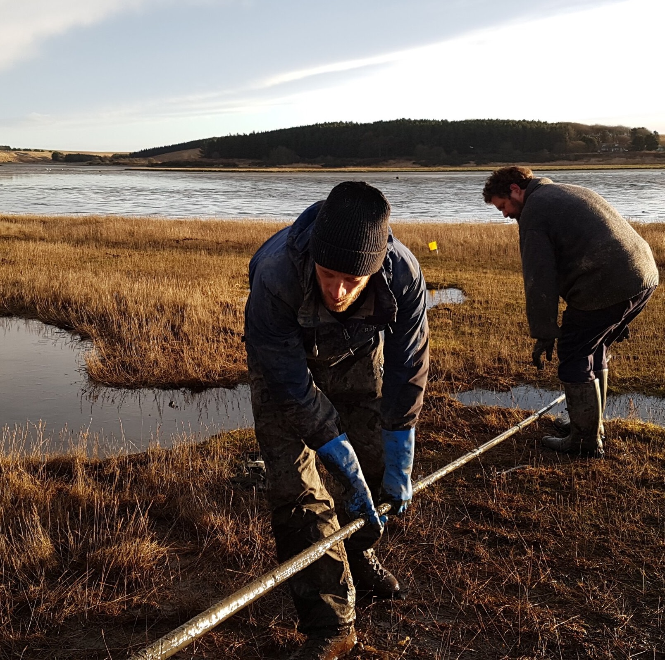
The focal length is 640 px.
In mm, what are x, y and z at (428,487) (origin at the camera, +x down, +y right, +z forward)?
(1126, 686, 4547)

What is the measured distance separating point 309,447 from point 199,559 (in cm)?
135

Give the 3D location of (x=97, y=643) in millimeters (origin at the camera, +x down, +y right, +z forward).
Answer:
(1523, -1140, 3088)

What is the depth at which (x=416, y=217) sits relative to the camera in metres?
31.0

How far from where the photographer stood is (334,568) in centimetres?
282

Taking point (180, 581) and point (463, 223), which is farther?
point (463, 223)

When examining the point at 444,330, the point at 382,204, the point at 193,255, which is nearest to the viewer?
the point at 382,204

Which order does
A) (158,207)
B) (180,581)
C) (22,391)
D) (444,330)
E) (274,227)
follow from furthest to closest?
(158,207)
(274,227)
(444,330)
(22,391)
(180,581)

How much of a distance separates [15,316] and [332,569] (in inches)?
341

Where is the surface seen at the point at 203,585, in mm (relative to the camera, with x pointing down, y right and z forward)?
(1407, -708, 3502)

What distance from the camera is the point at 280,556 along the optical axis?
2.97 meters

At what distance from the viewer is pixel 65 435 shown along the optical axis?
18.4 ft

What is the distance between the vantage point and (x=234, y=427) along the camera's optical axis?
5.85 metres

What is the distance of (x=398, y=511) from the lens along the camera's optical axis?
305 centimetres

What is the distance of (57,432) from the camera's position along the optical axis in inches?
225

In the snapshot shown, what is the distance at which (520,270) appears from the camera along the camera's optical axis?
1370cm

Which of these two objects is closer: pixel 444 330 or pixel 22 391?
pixel 22 391

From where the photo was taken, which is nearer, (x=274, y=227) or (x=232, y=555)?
(x=232, y=555)

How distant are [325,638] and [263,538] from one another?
3.44 feet

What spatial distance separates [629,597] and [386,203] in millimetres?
2560

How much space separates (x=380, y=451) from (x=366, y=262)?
1.34 metres

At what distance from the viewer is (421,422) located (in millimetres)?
5578

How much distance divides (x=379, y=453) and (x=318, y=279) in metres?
1.22
